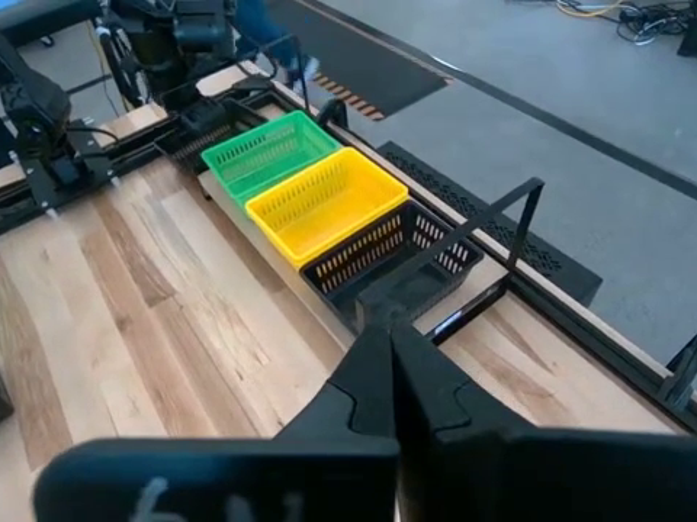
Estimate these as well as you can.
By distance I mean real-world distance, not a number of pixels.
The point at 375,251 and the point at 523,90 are 2.16m apart.
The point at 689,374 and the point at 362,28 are 2.94m apart.
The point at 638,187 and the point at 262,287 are 1.79m apart.
